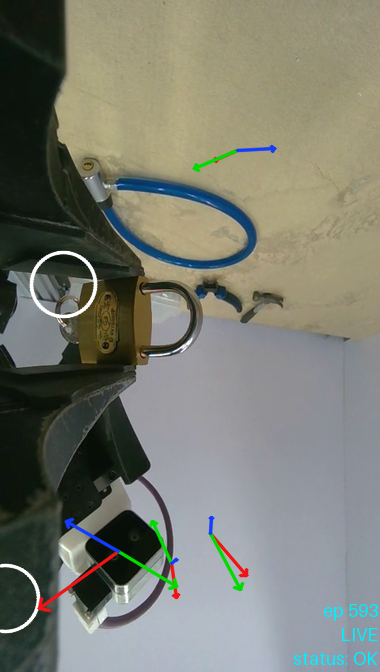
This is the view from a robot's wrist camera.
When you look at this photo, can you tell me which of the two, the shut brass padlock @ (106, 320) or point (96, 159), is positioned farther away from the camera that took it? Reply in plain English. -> Of the shut brass padlock @ (106, 320) and point (96, 159), the more distant from the viewpoint is point (96, 159).
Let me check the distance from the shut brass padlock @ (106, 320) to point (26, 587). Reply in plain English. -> A straight line from the shut brass padlock @ (106, 320) to point (26, 587) would be 109 mm long.
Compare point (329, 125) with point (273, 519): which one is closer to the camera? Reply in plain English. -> Of point (329, 125) and point (273, 519), the one in front from the camera's view is point (329, 125).
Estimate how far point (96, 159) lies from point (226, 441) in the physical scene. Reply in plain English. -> The direct distance between point (226, 441) and point (96, 159) works out to 642 mm.
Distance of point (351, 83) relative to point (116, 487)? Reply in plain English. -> From point (116, 487) to point (351, 83) it is 346 mm.
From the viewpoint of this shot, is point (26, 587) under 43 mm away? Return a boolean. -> true
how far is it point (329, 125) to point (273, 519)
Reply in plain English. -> In the real scene, point (329, 125) and point (273, 519) are separated by 779 mm, point to point.
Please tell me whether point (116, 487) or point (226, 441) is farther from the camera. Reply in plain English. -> Between point (116, 487) and point (226, 441), the greater distance from the camera belongs to point (226, 441).
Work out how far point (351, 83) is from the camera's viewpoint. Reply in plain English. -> Seen from the camera, point (351, 83) lies at a depth of 250 mm.
